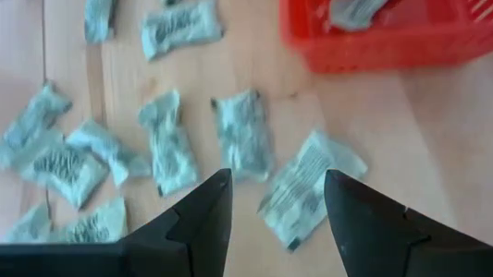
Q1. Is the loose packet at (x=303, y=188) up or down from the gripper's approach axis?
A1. down

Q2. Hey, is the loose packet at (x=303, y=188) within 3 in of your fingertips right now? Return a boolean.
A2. true

